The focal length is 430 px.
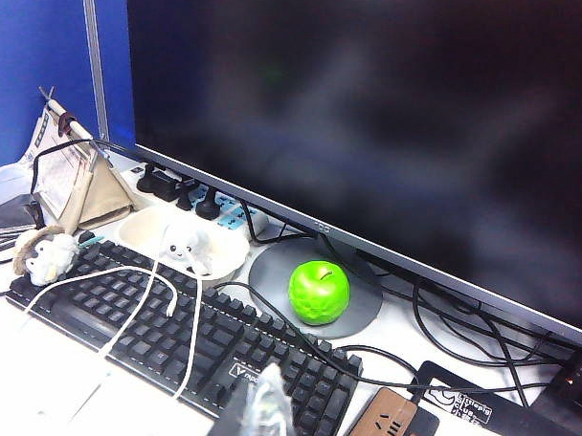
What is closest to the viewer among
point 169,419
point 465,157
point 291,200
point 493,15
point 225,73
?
point 493,15

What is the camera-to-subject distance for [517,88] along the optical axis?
14.47 inches

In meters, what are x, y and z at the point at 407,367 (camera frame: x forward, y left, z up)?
(0.550, -0.146, -0.188)

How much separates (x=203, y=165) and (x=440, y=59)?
33.3cm

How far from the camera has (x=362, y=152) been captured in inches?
18.29

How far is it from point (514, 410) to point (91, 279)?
0.538 m

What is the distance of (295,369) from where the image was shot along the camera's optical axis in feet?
1.593

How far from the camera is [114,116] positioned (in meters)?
0.864

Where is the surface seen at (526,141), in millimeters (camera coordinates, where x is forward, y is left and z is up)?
(384, -207, 67)

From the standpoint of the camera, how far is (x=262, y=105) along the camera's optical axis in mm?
499

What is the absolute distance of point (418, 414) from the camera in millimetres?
464

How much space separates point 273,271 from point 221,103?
0.838 feet

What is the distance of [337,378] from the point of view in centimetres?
48.5

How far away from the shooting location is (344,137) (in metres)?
0.467

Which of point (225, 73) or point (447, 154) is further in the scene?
point (225, 73)

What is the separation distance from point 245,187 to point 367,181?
0.172 metres

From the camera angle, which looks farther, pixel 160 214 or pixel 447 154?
pixel 160 214

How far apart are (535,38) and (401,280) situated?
417 millimetres

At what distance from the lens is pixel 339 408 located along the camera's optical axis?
0.456 m

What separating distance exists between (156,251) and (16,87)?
0.351m

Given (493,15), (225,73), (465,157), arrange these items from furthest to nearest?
(225,73) → (465,157) → (493,15)

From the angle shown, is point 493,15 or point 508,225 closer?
point 493,15

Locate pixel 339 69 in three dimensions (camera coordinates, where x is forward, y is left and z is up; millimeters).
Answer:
(434, -48, 149)
